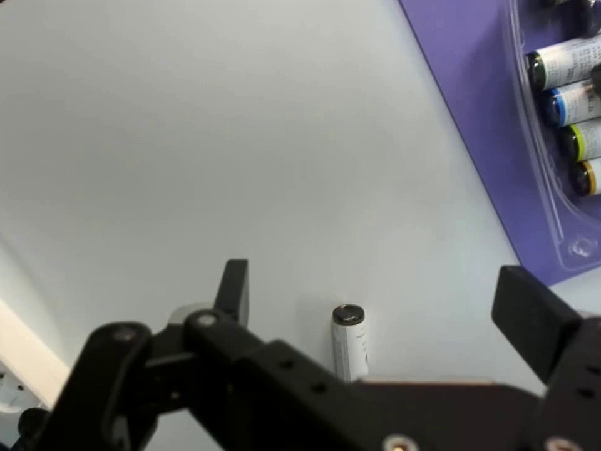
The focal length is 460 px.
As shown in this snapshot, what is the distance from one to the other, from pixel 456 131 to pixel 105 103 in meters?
0.245

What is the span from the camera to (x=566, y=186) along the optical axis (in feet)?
1.015

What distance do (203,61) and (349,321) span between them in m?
0.207

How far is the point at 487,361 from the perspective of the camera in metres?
0.353

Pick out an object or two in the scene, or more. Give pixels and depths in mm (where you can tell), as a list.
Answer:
- table (236, 157): 327 mm
- small white-labelled cylindrical bottle (350, 347): 334 mm
- flat purple sheet (501, 144): 306 mm
- low clear plastic container (581, 247)
- long white power strip (4, 332): 370 mm

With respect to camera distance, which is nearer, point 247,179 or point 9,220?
point 247,179

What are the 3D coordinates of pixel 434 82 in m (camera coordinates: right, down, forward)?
(0.087, -0.092, 0.300)

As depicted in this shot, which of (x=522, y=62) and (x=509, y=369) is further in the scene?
(x=509, y=369)

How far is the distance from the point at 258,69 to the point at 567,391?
0.892 feet

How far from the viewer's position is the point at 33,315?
1.249ft

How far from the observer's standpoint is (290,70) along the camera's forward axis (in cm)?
30.7

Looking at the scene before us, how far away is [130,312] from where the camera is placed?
37.2 centimetres

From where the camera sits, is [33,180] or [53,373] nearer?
[33,180]

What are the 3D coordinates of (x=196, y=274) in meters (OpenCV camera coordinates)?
(-0.081, 0.038, 0.356)

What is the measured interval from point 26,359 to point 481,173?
0.379 meters

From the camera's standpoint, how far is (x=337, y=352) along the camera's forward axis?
0.347m

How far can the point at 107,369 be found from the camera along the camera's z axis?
0.094 metres

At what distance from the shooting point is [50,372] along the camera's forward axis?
0.377 m
